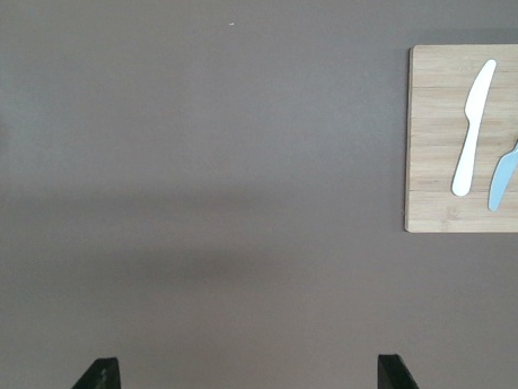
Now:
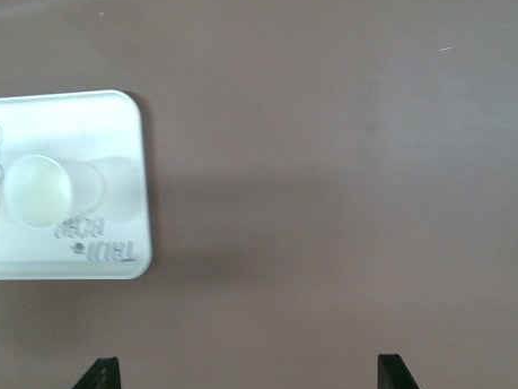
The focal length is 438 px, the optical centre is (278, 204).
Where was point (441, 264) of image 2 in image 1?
[230, 202]
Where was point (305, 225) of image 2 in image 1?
[119, 168]
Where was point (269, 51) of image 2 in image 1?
[87, 18]
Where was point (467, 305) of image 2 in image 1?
[251, 237]
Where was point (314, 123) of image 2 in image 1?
[125, 81]
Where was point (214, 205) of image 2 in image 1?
[42, 149]
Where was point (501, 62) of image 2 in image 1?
[274, 38]
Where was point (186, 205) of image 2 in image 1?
[17, 148]
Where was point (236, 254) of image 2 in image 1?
[61, 192]
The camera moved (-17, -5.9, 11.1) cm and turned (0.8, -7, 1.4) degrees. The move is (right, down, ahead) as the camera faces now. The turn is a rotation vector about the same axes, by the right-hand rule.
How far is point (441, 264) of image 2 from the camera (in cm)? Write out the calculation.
Same point in image 1: (230, 202)
Lens distortion: small
Without the rotation = (230, 202) rotated by (-0.8, 7, -1.4) degrees = (284, 209)
Disparity in x = 284 - 441 = -157 px
Pixels from centre = 284 - 278 = 6 px
Depth = (focal length · move right - pixels from centre · move ahead) / disparity = (438 · (-17) - 6 · 11.1) / (-157) = (-7446 - 66.6) / (-157) = -7512.6 / (-157) = 47.9 cm
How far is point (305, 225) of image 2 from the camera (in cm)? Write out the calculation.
Same point in image 1: (119, 168)
Lens distortion: small
Without the rotation = (119, 168) rotated by (-0.8, 7, -1.4) degrees = (177, 178)
Disparity in x = 177 - 305 = -128 px
Pixels from centre = 177 - 278 = -101 px
Depth = (focal length · move right - pixels from centre · move ahead) / disparity = (438 · (-17) - (-101) · 11.1) / (-128) = (-7446 - (-1121.1)) / (-128) = -6324.9 / (-128) = 49.4 cm
